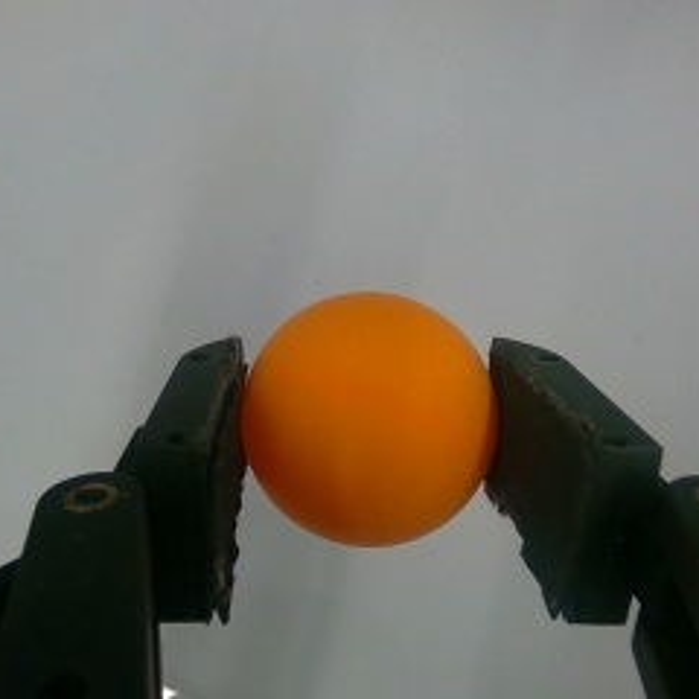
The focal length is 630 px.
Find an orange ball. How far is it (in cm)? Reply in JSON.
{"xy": [368, 400], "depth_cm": 7.7}
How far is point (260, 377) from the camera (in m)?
0.086
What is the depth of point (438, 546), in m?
0.240
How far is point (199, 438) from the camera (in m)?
0.072
